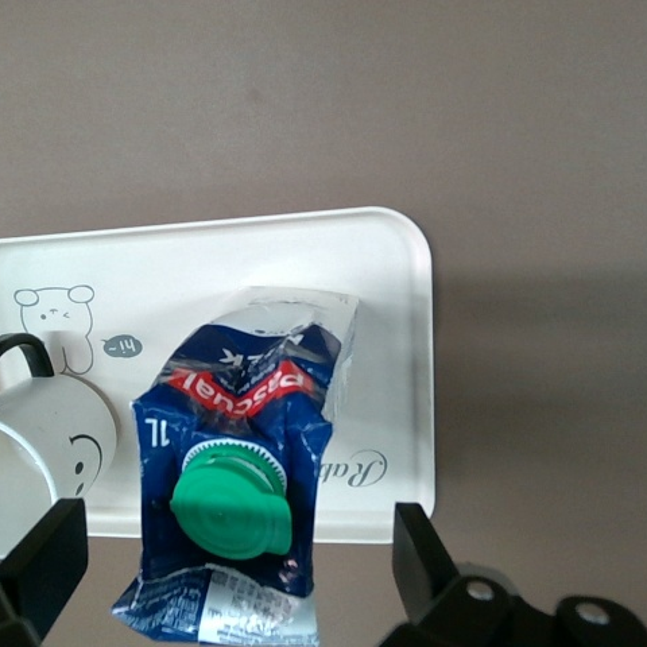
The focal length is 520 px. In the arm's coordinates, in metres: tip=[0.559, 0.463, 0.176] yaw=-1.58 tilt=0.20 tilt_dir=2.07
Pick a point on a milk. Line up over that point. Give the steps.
Milk: pixel (243, 403)
Where the gripper would land: (245, 515)
Gap right in the image ~ -0.001 m
Gap up in the image ~ 0.033 m
Image right, in the arm's axes = (cos(yaw), sin(yaw)) = (cos(-1.58), sin(-1.58)) = (-0.009, -1.000)
Image up, in the arm's axes = (-sin(yaw), cos(yaw)) = (1.000, -0.009)
Move = gap right * image right + gap up * image up = -0.001 * (-0.009, -1.000) + 0.033 * (1.000, -0.009) = (0.033, 0.001) m
Target = tip + move = (0.559, 0.463) + (0.033, 0.001) = (0.592, 0.464) m
Length of the move = sqrt(0.033**2 + 0.001**2) = 0.033 m
Already lined up (within 0.02 m)? 0.033 >= 0.02, so no
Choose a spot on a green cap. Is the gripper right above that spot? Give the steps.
Green cap: pixel (235, 507)
Where the gripper would land: (245, 515)
Gap right in the image ~ 0.003 m
Gap up in the image ~ 0.015 m
Image right, in the arm's axes = (cos(yaw), sin(yaw)) = (cos(-1.58), sin(-1.58)) = (-0.009, -1.000)
Image up, in the arm's axes = (-sin(yaw), cos(yaw)) = (1.000, -0.009)
Move = gap right * image right + gap up * image up = 0.003 * (-0.009, -1.000) + 0.015 * (1.000, -0.009) = (0.015, -0.003) m
Target = tip + move = (0.559, 0.463) + (0.015, -0.003) = (0.574, 0.460) m
Length of the move = sqrt(0.015**2 + (-0.003)**2) = 0.015 m
Lined up (within 0.02 m)? 0.015 < 0.02, so yes
